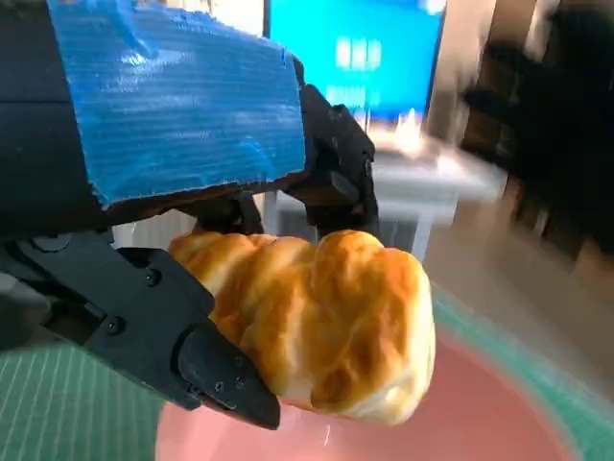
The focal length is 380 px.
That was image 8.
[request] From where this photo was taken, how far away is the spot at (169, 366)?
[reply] 3.2 inches
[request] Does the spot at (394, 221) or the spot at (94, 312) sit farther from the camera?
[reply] The spot at (394, 221)
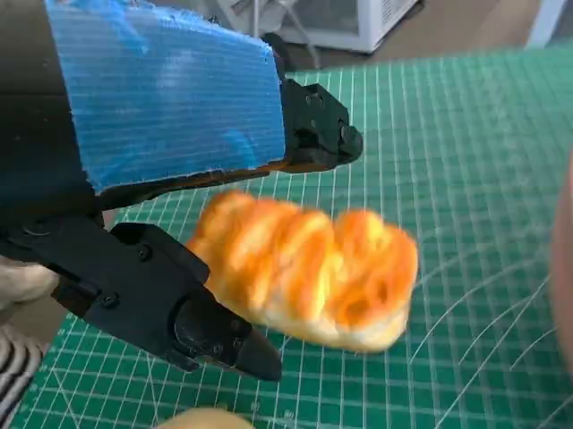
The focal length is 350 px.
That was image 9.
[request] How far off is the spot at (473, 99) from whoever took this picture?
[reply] 9.5 inches
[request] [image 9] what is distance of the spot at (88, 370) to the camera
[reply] 7.3 inches
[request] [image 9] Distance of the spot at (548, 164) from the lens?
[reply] 7.8 inches
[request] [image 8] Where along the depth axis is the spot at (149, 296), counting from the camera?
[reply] 3.1 inches
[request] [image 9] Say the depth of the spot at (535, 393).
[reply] 5.5 inches
